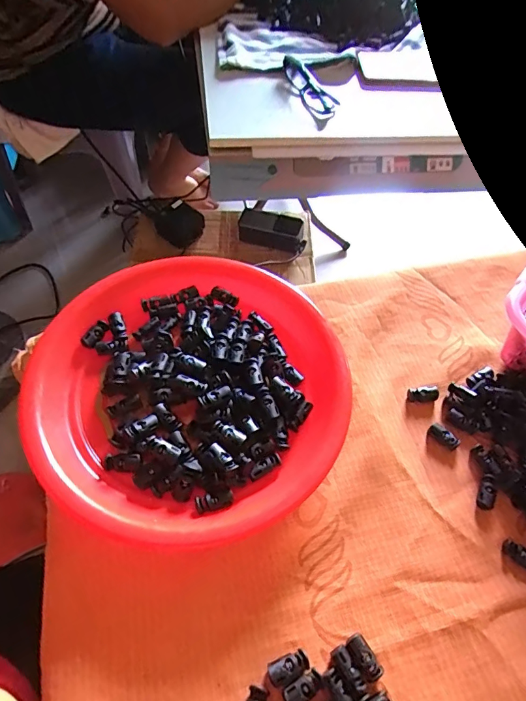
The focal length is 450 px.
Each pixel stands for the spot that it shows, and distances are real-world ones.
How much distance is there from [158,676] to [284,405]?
0.665ft

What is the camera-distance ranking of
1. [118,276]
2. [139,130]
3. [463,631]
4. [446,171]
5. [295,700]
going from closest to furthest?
[295,700], [463,631], [118,276], [446,171], [139,130]

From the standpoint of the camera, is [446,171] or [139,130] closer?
[446,171]

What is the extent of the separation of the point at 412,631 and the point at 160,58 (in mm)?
1068

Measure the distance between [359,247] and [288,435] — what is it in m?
0.961

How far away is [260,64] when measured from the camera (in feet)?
2.330

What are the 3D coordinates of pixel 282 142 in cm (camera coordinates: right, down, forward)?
(2.7, -28.0, 60.3)

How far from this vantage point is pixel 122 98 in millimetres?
1028

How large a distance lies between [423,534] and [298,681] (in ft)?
0.455

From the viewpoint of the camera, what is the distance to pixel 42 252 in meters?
1.206

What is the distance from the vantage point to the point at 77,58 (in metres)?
0.935

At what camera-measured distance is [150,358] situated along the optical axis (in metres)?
0.388

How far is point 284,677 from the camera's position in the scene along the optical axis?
0.952 feet

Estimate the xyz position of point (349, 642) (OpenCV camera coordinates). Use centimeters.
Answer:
(5.9, 19.8, 30.4)

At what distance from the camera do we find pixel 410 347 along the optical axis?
44.9 cm

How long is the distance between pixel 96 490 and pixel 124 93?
982 millimetres

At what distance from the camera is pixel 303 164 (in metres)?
0.713

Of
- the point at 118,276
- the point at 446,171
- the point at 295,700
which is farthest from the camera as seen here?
the point at 446,171

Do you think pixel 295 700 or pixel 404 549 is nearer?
pixel 295 700

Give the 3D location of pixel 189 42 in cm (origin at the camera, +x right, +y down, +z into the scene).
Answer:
(-13.7, -57.3, 83.3)

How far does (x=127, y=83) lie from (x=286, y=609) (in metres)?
1.072

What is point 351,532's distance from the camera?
34.7 centimetres
